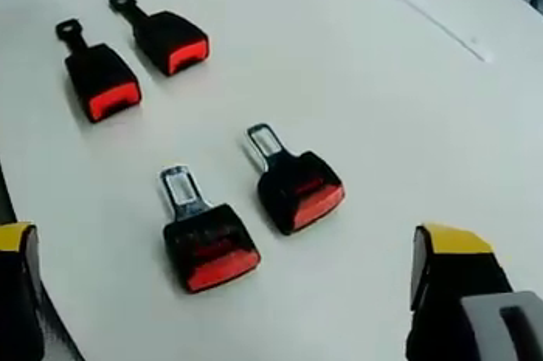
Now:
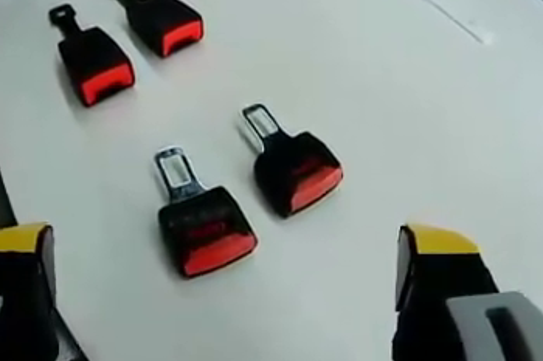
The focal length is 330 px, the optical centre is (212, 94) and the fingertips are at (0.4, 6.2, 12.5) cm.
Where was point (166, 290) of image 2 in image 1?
[170, 305]
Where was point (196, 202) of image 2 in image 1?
[201, 219]
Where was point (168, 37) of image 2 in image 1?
[174, 56]
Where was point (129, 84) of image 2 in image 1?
[135, 101]
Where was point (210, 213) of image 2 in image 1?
[214, 230]
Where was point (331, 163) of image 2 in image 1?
[333, 182]
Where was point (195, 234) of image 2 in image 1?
[200, 250]
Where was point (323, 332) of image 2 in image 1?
[324, 344]
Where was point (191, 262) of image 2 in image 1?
[195, 278]
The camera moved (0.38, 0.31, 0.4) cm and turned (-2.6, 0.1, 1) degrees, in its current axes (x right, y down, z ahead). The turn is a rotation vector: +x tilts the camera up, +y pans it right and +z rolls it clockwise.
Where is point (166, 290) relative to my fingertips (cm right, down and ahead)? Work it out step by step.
Same point in image 1: (170, 305)
Lens distortion: too large to triangulate
Depth: about 17.4 cm
Right of the camera: about -2.8 cm
Down from the camera: about 12.0 cm
Offset = (right, down, depth) - fingertips = (-2.8, 12.0, 17.4) - (0.4, 6.2, 12.5) = (-3.2, 5.8, 4.9) cm
Between the fingers? no
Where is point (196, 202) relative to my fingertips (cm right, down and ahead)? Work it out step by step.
Same point in image 1: (201, 219)
Lens distortion: small
Without the rotation = (201, 219) rotated by (2.6, -0.1, -1) degrees = (203, 202)
Shift in x = 203 - 196 = 7 px, too small to triangulate
Depth: about 19.8 cm
Right of the camera: about -1.0 cm
Down from the camera: about 6.8 cm
Offset = (right, down, depth) - fingertips = (-1.0, 6.8, 19.8) - (0.4, 6.2, 12.5) = (-1.4, 0.6, 7.3) cm
Between the fingers? no
